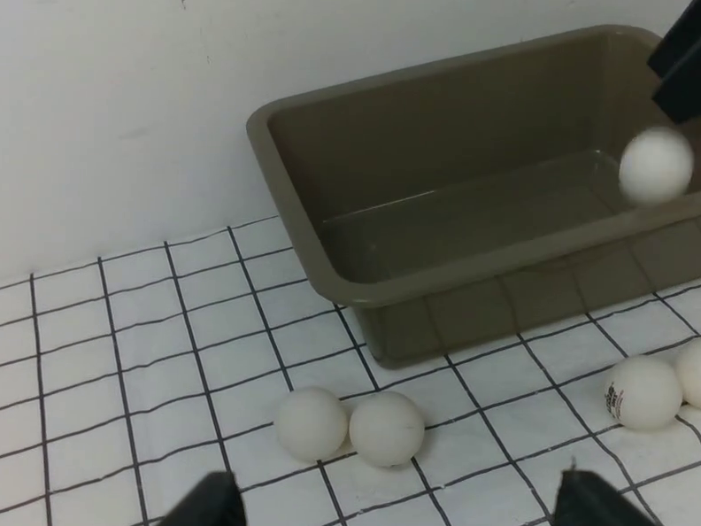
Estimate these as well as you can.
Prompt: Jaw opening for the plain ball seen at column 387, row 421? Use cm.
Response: 4 cm.

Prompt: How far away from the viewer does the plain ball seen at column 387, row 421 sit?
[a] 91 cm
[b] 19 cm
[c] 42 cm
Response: c

